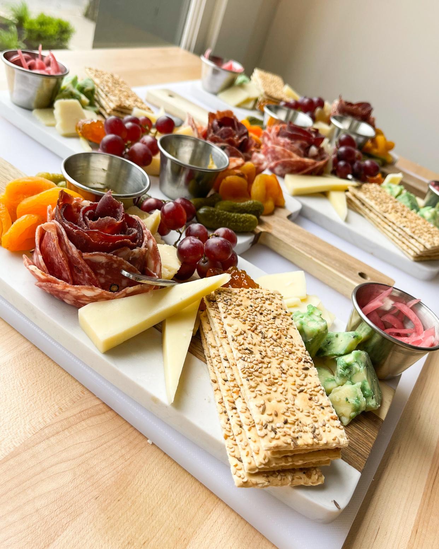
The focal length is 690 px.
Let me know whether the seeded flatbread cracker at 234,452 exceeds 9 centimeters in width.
no
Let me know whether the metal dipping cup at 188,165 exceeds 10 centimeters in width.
no
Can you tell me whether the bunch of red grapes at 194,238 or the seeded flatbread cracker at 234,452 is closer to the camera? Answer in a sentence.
The bunch of red grapes at 194,238 and the seeded flatbread cracker at 234,452 differ in depth, and the closer of them is the seeded flatbread cracker.
